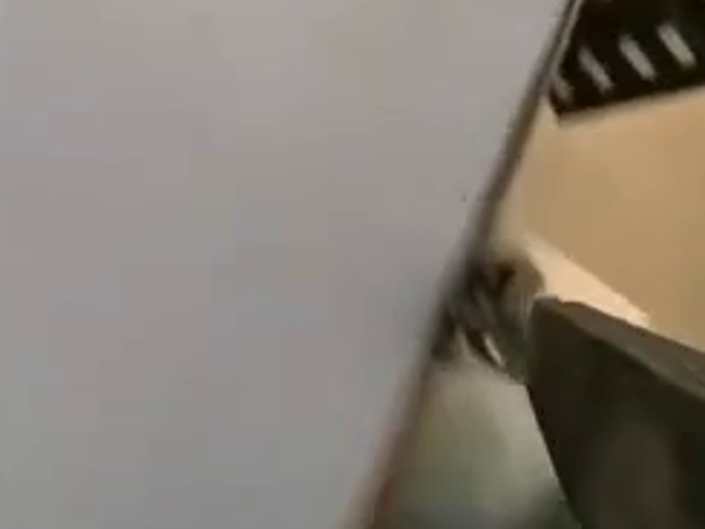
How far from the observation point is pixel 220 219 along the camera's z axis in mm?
500

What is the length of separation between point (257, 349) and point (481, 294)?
0.533 feet

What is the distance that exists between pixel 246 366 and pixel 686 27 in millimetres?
573

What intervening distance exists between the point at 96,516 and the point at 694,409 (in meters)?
0.40

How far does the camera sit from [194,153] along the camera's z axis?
0.49 m

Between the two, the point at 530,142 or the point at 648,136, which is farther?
the point at 648,136

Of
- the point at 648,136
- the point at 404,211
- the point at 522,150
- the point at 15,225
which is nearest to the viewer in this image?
the point at 15,225

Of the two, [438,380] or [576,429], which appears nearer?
[576,429]

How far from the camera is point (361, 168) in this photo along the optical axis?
57.7 centimetres

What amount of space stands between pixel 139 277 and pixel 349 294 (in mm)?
145

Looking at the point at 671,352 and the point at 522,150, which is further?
the point at 522,150

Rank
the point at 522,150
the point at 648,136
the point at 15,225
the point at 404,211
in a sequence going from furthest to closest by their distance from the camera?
the point at 648,136 → the point at 522,150 → the point at 404,211 → the point at 15,225

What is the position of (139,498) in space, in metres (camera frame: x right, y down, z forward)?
(-0.105, 0.115, 0.457)

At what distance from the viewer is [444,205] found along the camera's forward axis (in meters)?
0.63

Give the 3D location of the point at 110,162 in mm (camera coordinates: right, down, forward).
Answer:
(-121, -51, 453)

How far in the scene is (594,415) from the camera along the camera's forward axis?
4.05 inches

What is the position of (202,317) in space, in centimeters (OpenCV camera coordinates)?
(-7.9, 2.8, 48.9)

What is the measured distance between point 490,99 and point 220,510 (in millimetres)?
342

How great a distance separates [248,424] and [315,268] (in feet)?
0.32

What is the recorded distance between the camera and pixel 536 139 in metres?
0.71

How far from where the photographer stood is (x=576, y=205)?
2146mm

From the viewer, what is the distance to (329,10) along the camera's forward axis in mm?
567

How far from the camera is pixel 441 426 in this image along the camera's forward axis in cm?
61.0
